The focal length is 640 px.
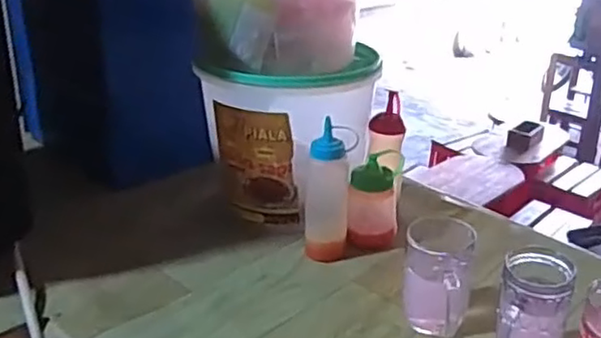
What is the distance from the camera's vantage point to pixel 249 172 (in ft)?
3.048

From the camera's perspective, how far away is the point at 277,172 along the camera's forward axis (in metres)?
0.913

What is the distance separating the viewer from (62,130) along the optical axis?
4.086 ft

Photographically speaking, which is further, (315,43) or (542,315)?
(315,43)

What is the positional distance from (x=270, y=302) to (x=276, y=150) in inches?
7.90

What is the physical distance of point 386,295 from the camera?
83.0 centimetres

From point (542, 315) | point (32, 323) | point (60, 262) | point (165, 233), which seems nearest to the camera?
point (542, 315)

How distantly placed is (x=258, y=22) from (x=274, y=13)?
23 mm

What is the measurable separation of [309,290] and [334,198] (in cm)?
12.2

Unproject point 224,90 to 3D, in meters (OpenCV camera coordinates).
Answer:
(-0.094, -0.107, 0.910)

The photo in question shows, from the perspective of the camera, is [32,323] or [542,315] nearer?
[542,315]

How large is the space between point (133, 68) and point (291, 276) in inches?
17.72

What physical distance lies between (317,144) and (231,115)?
0.456ft

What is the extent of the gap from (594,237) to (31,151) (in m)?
0.958

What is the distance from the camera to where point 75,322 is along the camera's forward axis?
80.2 centimetres

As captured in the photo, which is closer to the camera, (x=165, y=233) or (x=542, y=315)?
(x=542, y=315)

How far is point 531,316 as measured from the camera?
0.620 m

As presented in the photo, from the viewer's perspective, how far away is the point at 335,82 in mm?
901

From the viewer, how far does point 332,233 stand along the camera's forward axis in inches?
35.09

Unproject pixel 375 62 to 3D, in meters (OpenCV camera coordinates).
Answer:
(0.111, -0.154, 0.933)

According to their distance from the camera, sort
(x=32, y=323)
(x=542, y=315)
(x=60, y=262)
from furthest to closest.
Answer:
(x=60, y=262) > (x=32, y=323) > (x=542, y=315)

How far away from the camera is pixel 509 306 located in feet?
2.054

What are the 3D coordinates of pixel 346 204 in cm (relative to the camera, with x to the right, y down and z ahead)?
(6.8, 4.9, 89.9)
